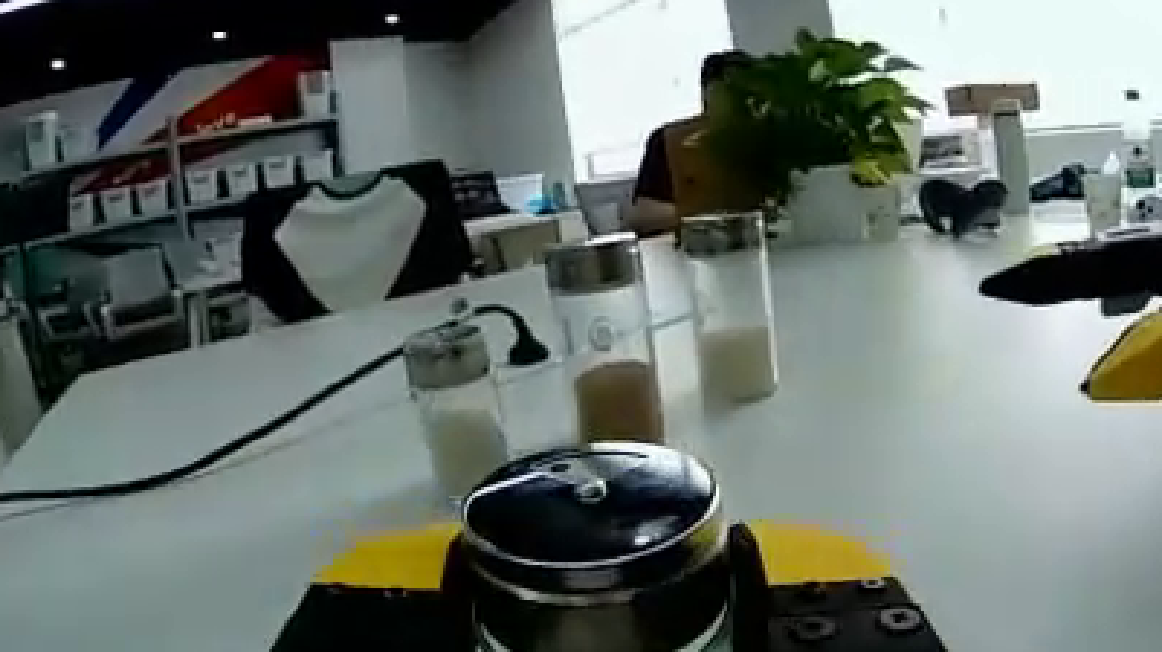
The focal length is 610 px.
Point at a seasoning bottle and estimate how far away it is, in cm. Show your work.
Position in the image: (598, 279)
Endpoints: (567, 349), (650, 335)
Size in the image = sqrt((650 - 567)**2 + (349 - 335)**2) = 84 px
Physical size ~ 4.4 cm
Depth = focal length * physical size / size in the image = 610 * 4.4 / 84 = 32.0 cm
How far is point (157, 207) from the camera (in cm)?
388.4
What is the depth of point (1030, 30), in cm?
188.6
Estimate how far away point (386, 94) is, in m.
4.92
